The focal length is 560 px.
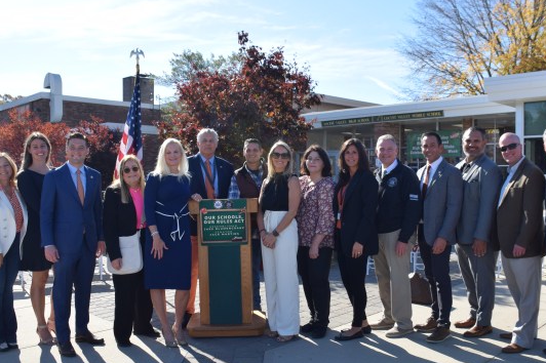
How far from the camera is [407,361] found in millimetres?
4708

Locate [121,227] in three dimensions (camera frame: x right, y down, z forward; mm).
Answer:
(-1418, 430, 5298)

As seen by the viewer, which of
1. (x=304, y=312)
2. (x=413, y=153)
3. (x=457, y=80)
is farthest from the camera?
(x=457, y=80)

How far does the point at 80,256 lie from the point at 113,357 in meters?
0.97

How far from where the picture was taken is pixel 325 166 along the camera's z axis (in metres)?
5.65

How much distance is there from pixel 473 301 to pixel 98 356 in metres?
3.72

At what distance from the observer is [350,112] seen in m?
22.3

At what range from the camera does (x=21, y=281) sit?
8438 millimetres

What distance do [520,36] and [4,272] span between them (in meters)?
26.5

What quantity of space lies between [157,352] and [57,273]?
1.15m

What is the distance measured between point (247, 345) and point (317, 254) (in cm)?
110

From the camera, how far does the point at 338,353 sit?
196 inches

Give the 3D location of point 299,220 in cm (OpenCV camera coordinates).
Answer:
(26, 40, 562)

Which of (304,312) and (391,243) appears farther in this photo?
(304,312)

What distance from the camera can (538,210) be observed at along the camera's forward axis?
15.8 feet

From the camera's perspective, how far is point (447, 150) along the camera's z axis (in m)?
20.8

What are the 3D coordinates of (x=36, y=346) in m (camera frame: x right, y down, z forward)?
(-2.26, 1.58, 5.38)

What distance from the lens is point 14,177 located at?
17.9ft

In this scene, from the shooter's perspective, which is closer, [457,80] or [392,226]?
[392,226]

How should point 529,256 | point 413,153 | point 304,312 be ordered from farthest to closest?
1. point 413,153
2. point 304,312
3. point 529,256

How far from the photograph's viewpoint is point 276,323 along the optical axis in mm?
5501

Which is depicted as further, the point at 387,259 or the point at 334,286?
the point at 334,286

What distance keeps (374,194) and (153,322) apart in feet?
9.49
